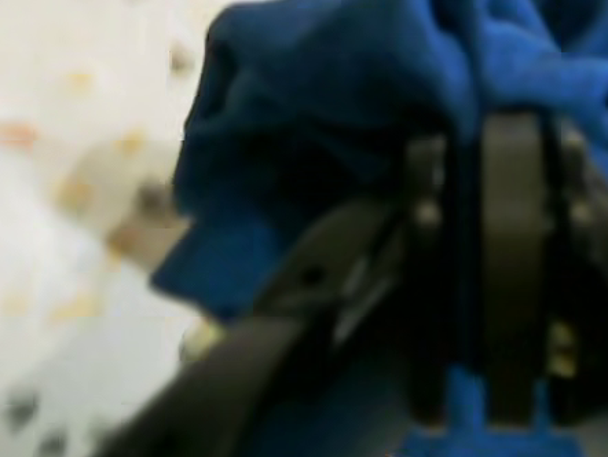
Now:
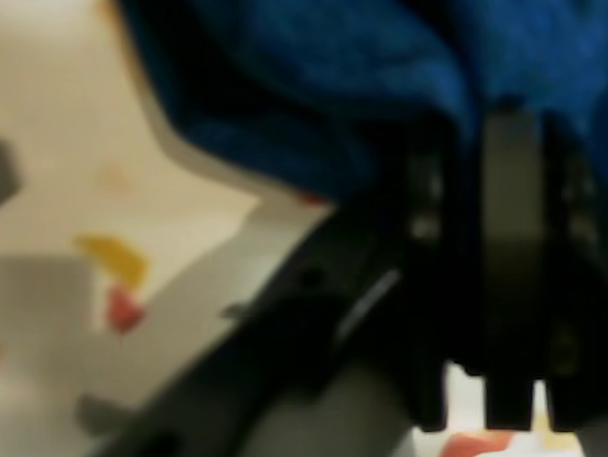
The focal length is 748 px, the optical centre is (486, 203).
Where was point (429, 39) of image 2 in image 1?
moved
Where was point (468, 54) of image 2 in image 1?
moved
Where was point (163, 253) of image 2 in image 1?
out of view
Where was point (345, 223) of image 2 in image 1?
on the gripper
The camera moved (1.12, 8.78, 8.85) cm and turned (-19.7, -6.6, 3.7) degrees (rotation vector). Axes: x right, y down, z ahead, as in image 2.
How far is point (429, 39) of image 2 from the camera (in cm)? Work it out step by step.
In image 1: it moved, so can't triangulate
Estimated depth ~ 11.1 cm
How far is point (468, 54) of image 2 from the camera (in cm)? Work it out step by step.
In image 1: it moved, so can't triangulate
Estimated depth ~ 11.3 cm
